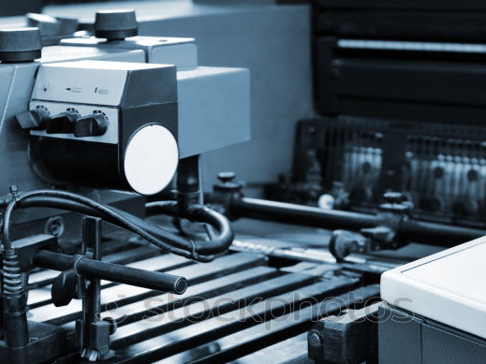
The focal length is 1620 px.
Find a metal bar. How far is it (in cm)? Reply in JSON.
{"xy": [216, 327], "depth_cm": 191.5}
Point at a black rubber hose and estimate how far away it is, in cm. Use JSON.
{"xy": [129, 222], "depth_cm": 183.2}
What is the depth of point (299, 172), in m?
2.779
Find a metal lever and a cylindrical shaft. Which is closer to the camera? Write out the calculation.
Metal lever: pixel (110, 271), depth ~ 176.4 cm
Cylindrical shaft: pixel (353, 221), depth ~ 224.6 cm
Compare the depths: 176.4 < 224.6
Answer: metal lever
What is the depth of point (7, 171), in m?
1.875
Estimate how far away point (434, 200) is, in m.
2.582
